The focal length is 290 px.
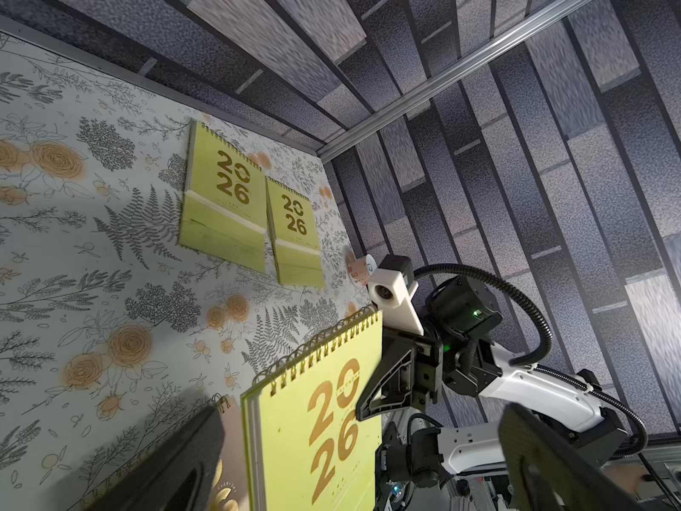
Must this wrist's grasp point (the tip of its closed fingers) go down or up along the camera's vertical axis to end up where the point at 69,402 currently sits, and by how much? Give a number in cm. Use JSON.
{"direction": "down", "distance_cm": 6.9}

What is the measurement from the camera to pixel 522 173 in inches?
28.84

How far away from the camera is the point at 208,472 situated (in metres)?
0.09

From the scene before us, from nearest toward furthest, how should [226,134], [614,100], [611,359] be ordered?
[226,134]
[614,100]
[611,359]

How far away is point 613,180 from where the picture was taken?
2.132 feet

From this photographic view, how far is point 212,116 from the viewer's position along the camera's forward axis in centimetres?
54.2

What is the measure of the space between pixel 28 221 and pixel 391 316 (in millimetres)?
351

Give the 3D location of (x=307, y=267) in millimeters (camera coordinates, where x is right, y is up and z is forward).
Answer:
(-69, -24, 637)

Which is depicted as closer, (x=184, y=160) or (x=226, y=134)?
(x=184, y=160)

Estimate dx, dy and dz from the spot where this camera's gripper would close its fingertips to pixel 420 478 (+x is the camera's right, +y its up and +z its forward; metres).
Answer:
(0.156, -0.369, 0.472)

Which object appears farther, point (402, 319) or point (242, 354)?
point (242, 354)

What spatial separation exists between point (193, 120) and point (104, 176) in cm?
19.8

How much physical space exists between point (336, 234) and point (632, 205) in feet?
2.41

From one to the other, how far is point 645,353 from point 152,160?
1.09m

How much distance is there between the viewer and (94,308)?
0.30 meters

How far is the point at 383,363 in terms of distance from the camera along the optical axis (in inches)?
10.77

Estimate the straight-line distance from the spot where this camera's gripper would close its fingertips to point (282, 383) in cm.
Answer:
7.1

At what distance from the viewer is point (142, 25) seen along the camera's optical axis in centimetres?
40.3

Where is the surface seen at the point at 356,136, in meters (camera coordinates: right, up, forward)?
(0.052, 0.352, 0.899)

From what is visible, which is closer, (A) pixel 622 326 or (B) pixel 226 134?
(B) pixel 226 134

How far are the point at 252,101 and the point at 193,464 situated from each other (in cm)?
66.6

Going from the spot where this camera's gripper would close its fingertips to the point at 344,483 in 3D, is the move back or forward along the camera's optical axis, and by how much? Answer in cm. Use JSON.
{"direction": "forward", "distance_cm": 14.0}

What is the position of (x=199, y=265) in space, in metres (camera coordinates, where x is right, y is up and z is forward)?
(-0.197, -0.012, 0.418)

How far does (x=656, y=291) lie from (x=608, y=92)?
1.513 feet

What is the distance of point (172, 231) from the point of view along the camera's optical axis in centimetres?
40.0

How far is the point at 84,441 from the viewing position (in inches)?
10.38

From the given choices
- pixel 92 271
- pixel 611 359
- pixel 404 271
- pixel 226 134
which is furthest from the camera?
pixel 611 359
